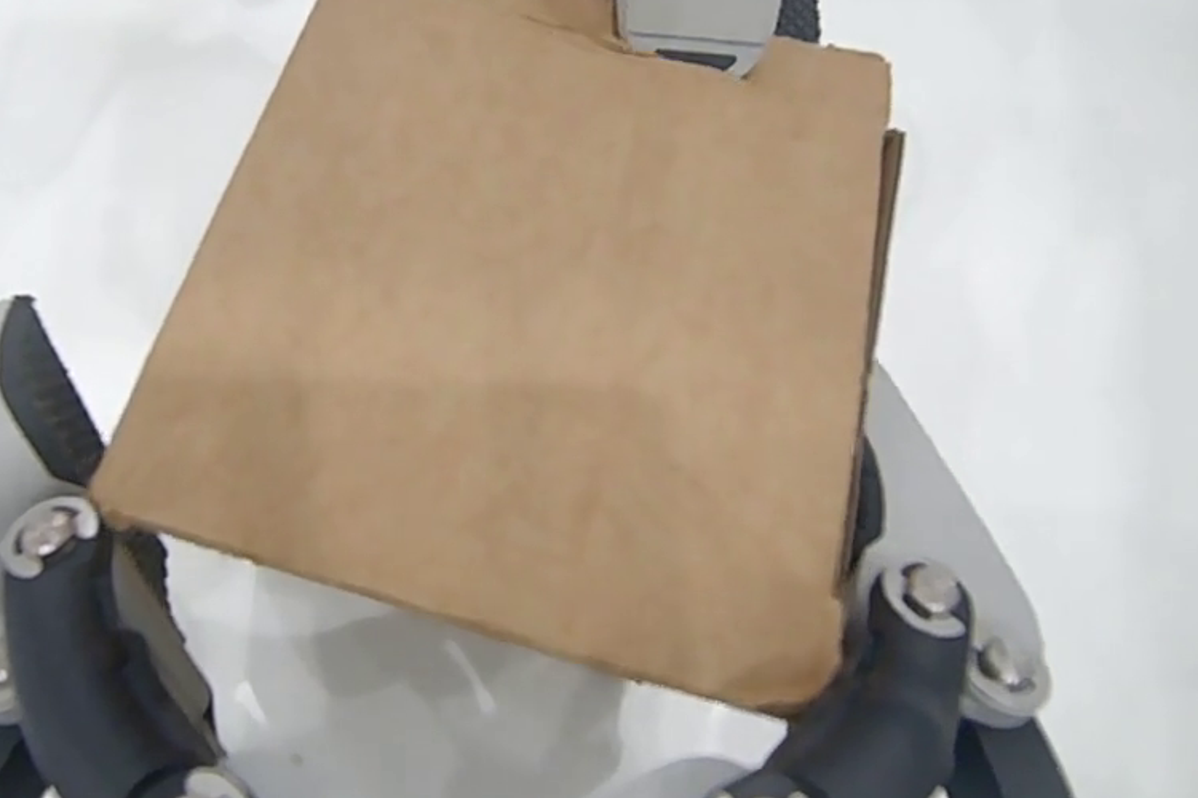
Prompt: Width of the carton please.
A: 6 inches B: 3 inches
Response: B

